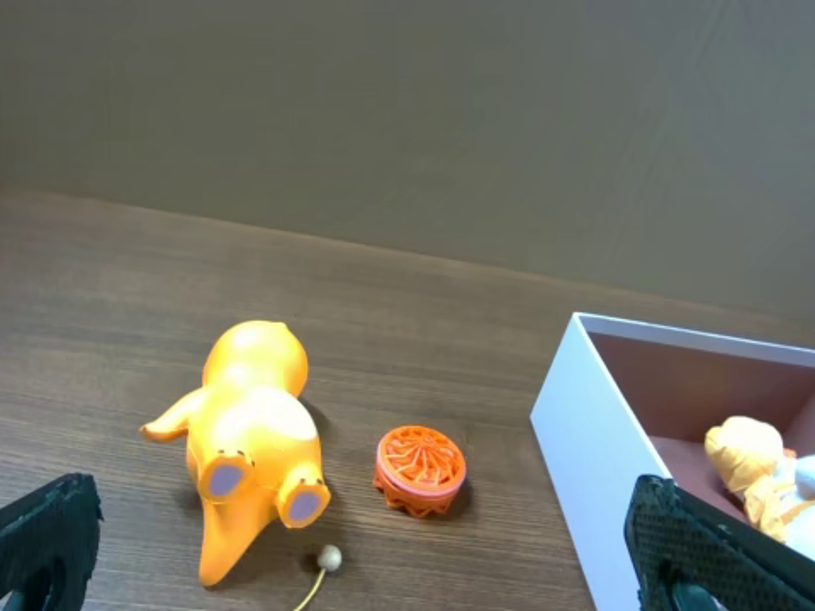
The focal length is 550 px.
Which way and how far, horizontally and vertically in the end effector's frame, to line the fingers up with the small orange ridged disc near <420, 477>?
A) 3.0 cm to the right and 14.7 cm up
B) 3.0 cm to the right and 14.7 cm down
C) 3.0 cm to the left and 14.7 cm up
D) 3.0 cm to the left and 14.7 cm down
B) 3.0 cm to the right and 14.7 cm down
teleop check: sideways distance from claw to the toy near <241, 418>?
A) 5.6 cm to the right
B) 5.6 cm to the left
B) 5.6 cm to the left
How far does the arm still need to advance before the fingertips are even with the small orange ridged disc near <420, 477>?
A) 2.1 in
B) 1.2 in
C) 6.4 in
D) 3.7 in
C) 6.4 in
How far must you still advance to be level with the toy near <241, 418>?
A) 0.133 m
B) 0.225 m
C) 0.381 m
A) 0.133 m
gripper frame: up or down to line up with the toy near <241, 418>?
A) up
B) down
B) down
